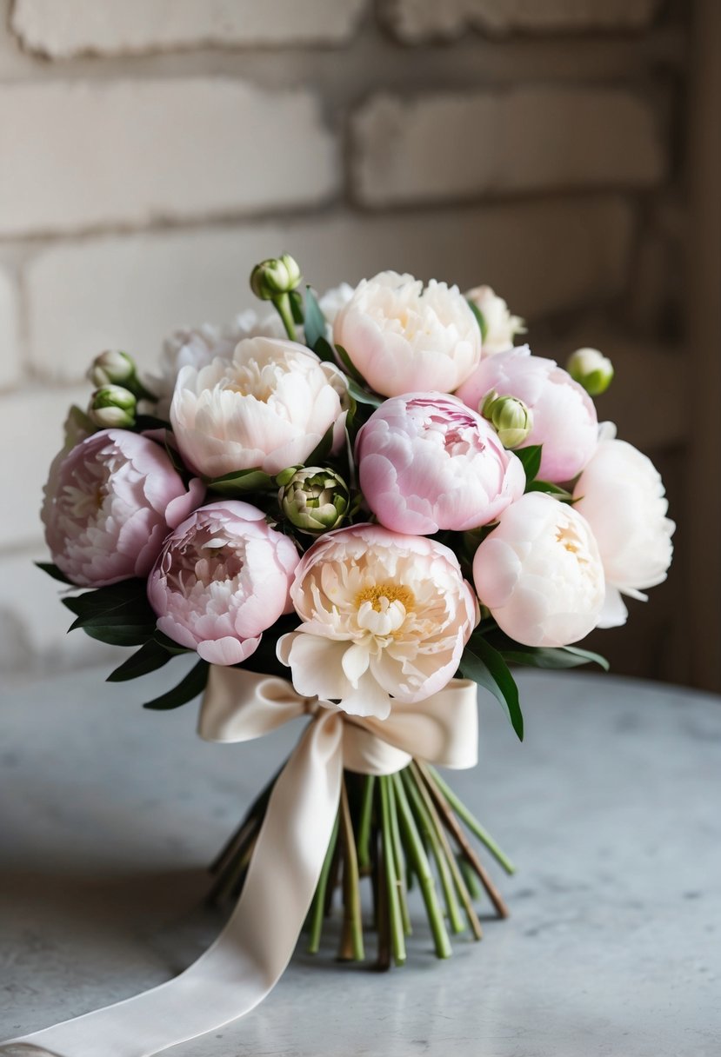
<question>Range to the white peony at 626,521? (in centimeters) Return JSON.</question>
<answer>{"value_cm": 98.1}</answer>
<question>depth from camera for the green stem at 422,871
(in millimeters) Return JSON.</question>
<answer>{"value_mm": 1044}</answer>
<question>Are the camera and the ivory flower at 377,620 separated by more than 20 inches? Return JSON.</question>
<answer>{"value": true}</answer>
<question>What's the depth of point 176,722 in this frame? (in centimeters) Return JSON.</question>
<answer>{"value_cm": 134.2}</answer>
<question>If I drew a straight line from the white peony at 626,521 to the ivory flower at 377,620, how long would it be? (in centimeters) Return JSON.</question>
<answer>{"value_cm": 16.2}</answer>
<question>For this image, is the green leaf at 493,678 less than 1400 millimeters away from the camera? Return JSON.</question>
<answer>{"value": true}</answer>
